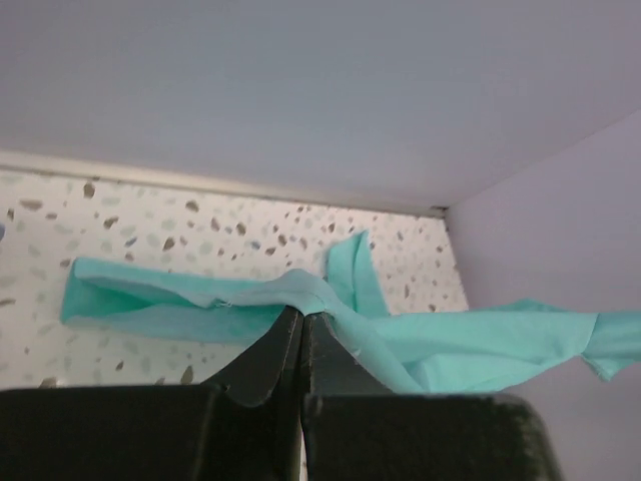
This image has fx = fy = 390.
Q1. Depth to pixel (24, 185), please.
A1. 43.9 centimetres

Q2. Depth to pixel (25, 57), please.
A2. 33.6 centimetres

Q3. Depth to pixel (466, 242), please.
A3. 93.1 centimetres

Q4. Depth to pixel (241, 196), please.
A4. 60.8 centimetres

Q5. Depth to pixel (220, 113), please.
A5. 45.6 centimetres

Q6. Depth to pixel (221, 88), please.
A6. 41.7 centimetres

